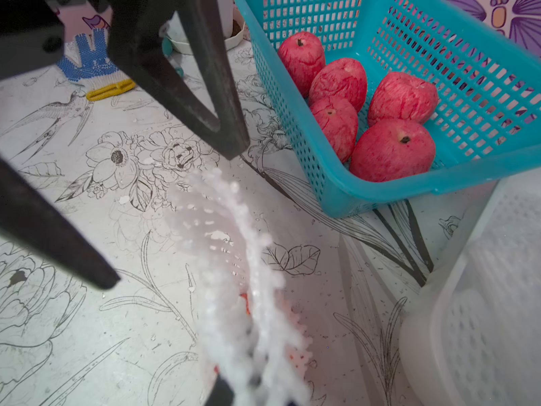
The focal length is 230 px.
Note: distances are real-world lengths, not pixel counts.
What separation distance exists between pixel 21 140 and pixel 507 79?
59.1 cm

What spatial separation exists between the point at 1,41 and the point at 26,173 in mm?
290

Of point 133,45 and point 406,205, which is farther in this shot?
point 406,205

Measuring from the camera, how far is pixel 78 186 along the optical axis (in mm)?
254

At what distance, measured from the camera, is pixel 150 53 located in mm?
100

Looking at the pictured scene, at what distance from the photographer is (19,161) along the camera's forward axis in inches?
10.39

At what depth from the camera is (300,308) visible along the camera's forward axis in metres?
0.213

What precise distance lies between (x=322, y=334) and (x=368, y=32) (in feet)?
1.462

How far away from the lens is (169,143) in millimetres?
297

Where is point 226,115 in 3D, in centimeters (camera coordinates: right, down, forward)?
(-1.8, -3.2, 8.9)

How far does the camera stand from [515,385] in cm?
15.5

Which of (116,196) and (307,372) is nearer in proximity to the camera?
(307,372)

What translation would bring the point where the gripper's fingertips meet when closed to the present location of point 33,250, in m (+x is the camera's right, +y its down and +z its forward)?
(-0.038, -0.040, -0.055)

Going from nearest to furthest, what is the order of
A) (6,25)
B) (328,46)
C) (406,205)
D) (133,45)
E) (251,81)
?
1. (6,25)
2. (133,45)
3. (406,205)
4. (251,81)
5. (328,46)

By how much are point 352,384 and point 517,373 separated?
3.97 inches

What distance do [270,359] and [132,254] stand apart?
207 mm

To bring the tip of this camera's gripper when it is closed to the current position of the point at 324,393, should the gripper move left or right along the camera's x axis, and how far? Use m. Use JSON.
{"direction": "right", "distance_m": 0.049}

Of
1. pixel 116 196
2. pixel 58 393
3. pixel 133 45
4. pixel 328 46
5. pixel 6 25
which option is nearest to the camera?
pixel 6 25

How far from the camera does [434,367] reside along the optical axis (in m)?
0.147

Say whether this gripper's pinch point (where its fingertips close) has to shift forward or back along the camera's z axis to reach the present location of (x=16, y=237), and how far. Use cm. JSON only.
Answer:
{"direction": "back", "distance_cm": 5.7}

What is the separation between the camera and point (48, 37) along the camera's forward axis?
7.6 centimetres

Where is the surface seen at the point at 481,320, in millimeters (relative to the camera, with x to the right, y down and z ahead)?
(141, 74, 169)

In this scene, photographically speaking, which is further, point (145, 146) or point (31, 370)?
point (145, 146)

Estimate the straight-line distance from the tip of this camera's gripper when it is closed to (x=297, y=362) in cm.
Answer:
12.4

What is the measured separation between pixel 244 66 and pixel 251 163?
0.681 ft

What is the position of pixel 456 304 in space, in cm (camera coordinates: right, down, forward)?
(13.0, 6.7, 17.4)

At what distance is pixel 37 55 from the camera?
78mm
